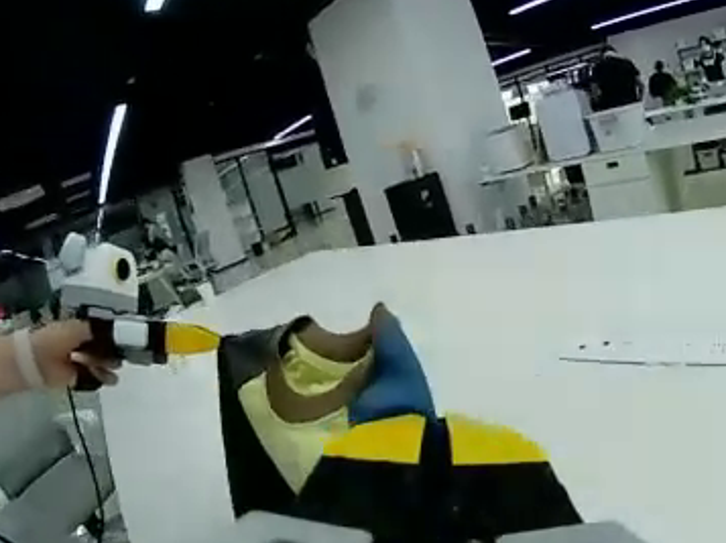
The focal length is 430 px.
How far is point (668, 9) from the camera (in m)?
4.820
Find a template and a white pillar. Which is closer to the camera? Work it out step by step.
Template: at (670, 350), depth ≈ 44.5 cm
White pillar: at (415, 100), depth ≈ 300.1 cm
Compare the depths: 44.5 < 300.1
Closer to the camera: template
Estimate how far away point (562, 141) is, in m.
2.423
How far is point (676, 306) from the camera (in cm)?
53.4
